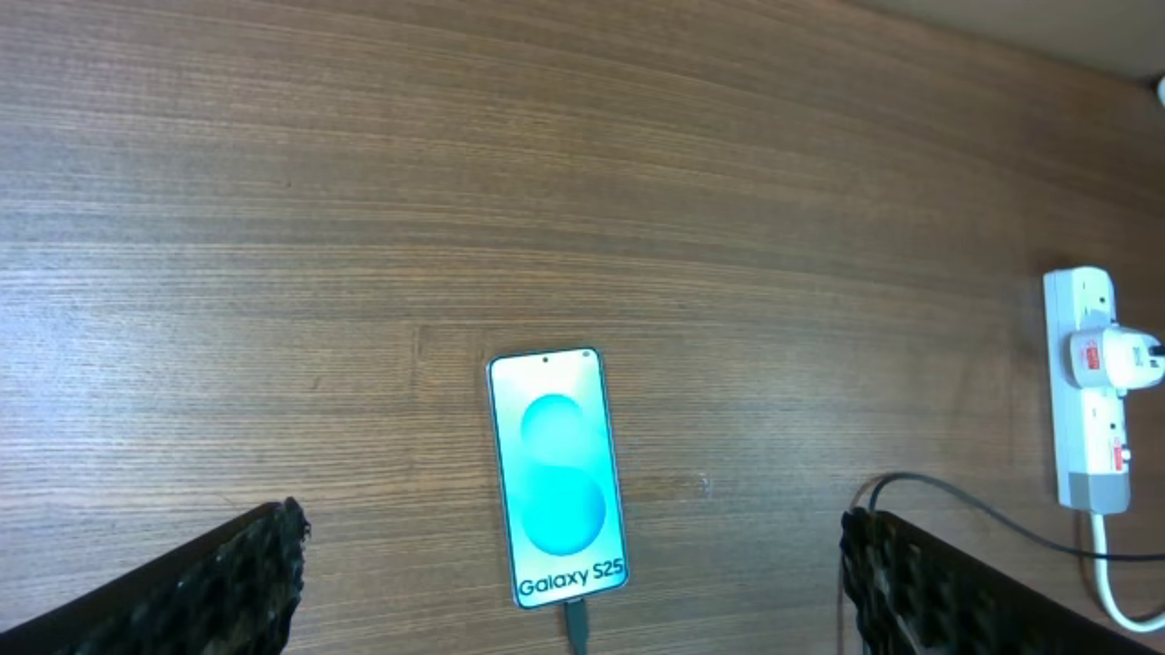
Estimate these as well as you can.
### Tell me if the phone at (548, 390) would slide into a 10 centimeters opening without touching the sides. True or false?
true

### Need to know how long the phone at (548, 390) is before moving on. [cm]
14.2 centimeters

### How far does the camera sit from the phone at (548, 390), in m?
0.348 meters

